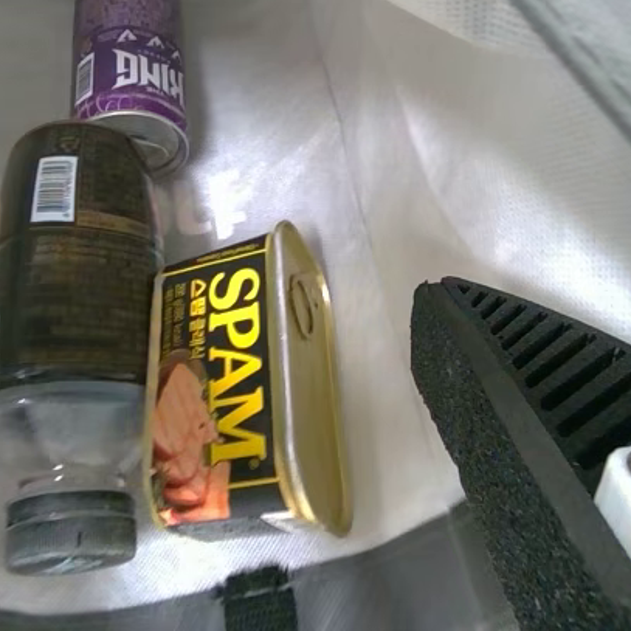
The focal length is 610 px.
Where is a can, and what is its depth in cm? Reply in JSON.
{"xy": [124, 34], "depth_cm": 26.4}
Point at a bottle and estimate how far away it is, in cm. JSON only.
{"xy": [76, 289], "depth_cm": 20.1}
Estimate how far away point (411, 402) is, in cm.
26.0
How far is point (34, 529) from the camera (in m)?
0.18
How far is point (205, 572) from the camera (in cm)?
21.9
